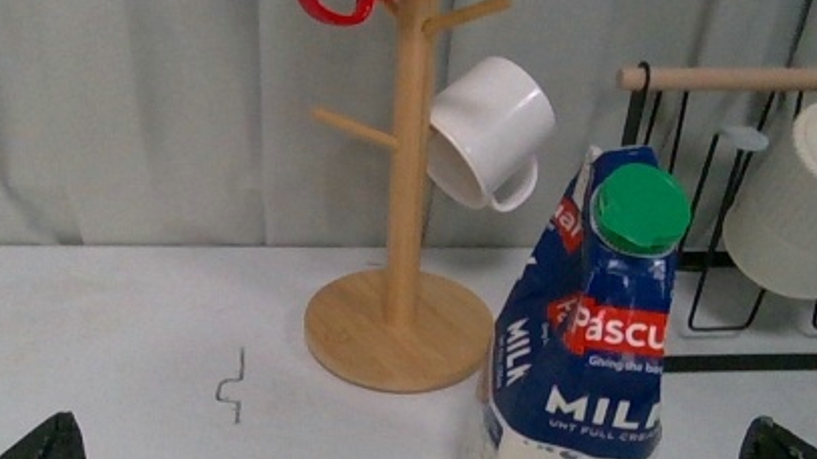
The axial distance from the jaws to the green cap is 0.169 m.
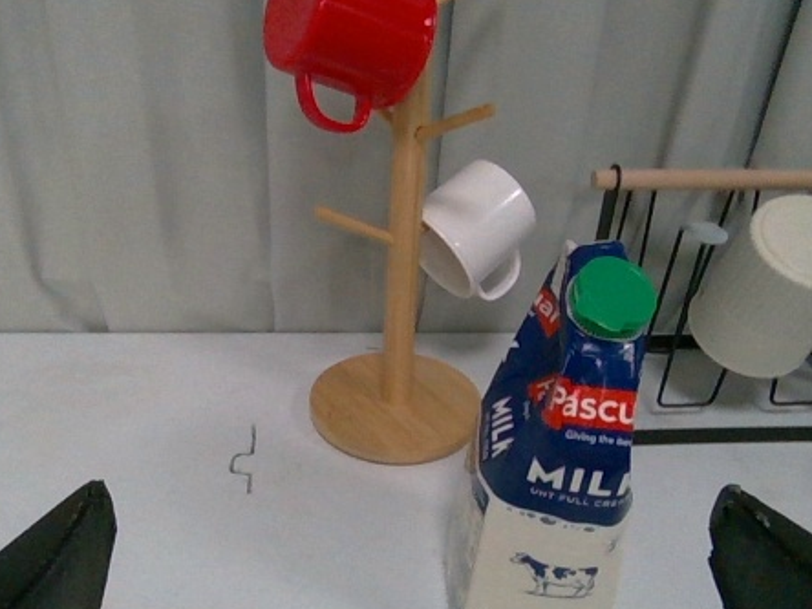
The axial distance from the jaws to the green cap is 0.170 m.
